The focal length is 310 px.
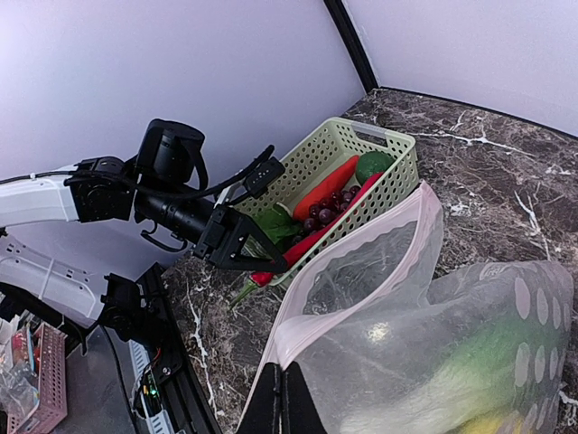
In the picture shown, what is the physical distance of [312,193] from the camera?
20.38 inches

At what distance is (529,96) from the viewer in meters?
0.40

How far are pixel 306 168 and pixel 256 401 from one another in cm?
53.4

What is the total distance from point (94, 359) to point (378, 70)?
993mm

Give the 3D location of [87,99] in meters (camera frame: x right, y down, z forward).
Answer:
(-0.369, -0.224, 0.480)

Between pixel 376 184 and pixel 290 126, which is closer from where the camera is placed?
pixel 376 184

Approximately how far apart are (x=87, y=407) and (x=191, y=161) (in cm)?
58.0

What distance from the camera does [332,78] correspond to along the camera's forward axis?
0.72m

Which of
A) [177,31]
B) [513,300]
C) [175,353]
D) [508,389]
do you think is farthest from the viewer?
[177,31]

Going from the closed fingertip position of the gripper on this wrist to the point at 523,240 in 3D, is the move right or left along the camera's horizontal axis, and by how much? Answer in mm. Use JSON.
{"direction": "right", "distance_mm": 312}

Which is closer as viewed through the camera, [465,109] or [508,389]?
[508,389]

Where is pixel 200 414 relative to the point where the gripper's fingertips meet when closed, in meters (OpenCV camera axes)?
(-0.117, 0.235, 0.286)

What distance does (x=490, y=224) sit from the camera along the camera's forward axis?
13.95 inches

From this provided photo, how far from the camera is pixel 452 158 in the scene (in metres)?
0.46

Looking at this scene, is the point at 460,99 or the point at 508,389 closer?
the point at 508,389

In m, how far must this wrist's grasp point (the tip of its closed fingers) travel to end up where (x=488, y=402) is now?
0.23

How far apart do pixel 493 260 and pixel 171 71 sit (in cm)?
63.2

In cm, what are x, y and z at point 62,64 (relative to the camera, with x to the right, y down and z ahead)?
(-40.6, -28.4, 42.8)

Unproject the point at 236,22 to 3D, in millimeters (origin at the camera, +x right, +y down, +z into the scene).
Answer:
(-94, -412, 559)

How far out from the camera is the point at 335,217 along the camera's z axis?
43.0 centimetres

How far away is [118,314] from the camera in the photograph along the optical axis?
0.42 metres

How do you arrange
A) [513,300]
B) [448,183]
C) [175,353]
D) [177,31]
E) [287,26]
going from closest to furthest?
[513,300], [448,183], [175,353], [177,31], [287,26]

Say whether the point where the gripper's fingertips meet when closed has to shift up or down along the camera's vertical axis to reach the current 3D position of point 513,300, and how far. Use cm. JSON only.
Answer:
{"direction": "down", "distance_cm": 3.0}

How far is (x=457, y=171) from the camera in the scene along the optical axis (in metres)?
0.44

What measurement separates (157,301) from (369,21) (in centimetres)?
77.8

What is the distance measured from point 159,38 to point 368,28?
1.551 feet

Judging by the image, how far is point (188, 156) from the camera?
33.5 cm
